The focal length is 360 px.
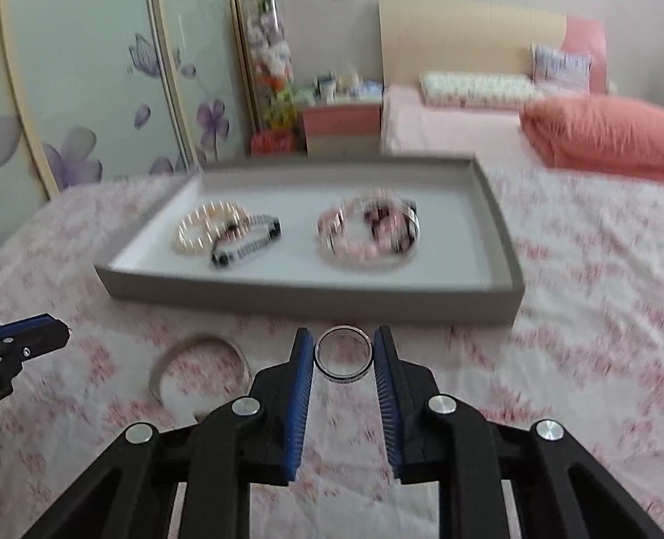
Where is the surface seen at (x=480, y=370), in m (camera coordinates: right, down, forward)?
(0.085, 0.060, 0.188)

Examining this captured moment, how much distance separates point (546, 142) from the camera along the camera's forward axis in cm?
107.2

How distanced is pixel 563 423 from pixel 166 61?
169.8 cm

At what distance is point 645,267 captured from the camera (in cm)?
22.2

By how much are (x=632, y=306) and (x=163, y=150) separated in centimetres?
160.9

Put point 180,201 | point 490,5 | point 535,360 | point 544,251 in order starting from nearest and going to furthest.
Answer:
point 535,360
point 544,251
point 180,201
point 490,5

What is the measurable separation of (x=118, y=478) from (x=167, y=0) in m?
1.78

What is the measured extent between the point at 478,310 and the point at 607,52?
2.58m

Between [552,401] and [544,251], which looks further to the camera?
[544,251]

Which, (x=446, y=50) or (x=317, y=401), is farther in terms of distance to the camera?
(x=446, y=50)

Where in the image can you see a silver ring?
[344, 356]

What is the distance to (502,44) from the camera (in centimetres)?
160.2

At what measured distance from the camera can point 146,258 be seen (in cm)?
31.2

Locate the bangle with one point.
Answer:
(198, 364)

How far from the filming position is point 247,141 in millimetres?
2158

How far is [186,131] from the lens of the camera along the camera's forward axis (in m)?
1.46

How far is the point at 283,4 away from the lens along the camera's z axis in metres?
1.70

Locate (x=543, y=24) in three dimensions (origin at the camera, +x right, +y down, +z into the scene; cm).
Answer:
(125.4, -144.6, 145.8)

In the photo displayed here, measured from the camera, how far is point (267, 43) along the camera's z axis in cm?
172.0
